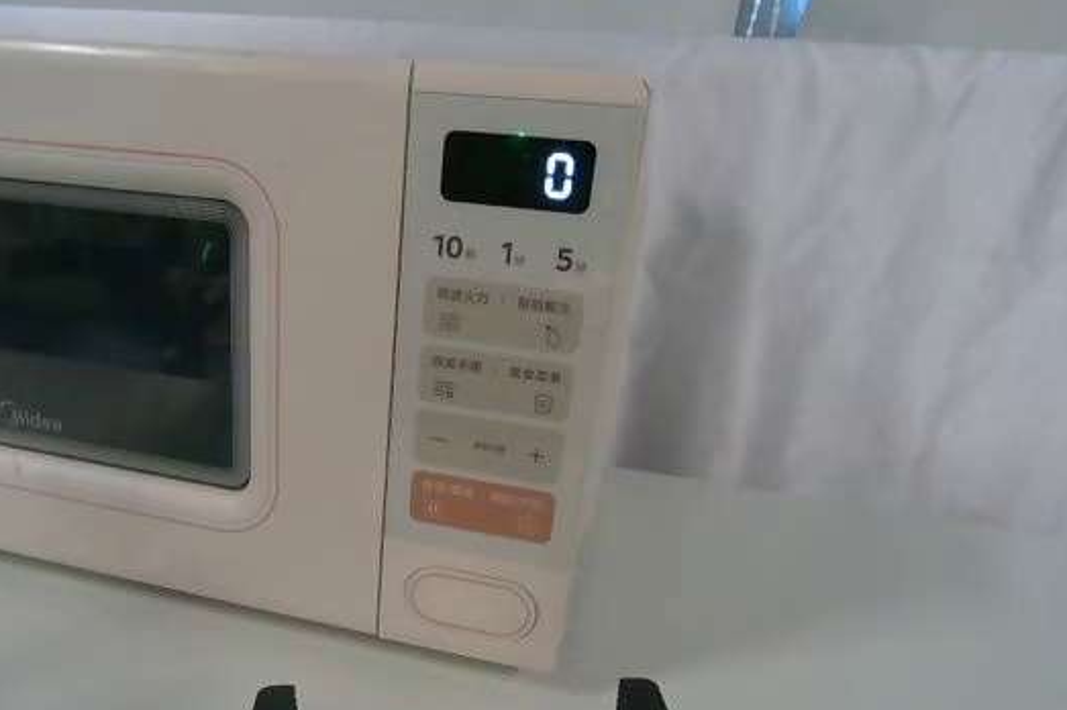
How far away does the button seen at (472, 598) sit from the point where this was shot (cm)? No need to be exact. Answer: 34 centimetres
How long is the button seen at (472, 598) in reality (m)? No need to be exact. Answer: 0.06 metres
